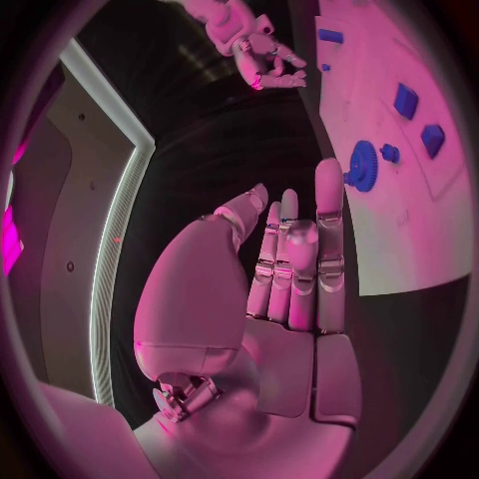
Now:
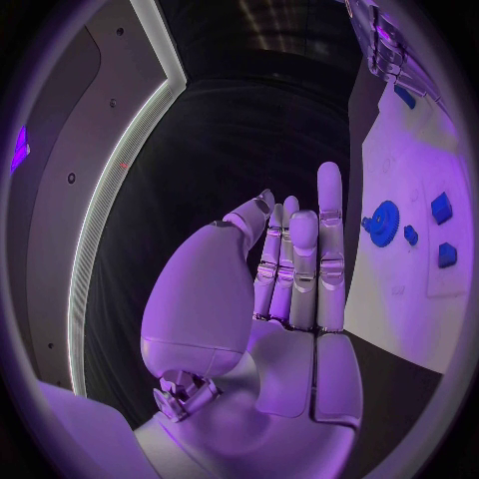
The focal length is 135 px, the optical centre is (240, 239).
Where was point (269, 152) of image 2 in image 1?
[243, 170]
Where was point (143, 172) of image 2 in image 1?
[135, 239]
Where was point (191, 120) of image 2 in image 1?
[166, 174]
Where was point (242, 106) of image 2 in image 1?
[208, 141]
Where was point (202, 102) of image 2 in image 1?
[172, 154]
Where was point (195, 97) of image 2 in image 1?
[165, 153]
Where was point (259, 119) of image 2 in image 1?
[226, 145]
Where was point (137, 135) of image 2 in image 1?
[122, 207]
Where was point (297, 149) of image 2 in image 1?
[267, 154]
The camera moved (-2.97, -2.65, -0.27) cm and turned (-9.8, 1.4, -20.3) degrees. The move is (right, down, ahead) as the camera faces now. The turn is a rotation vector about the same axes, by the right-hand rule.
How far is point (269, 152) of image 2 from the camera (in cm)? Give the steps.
Same point in image 1: (243, 170)
Lens distortion: too large to triangulate
Depth ≈ 63.3 cm
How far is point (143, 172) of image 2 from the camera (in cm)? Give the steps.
Same point in image 1: (135, 239)
Lens distortion: too large to triangulate
Depth ≈ 88.3 cm
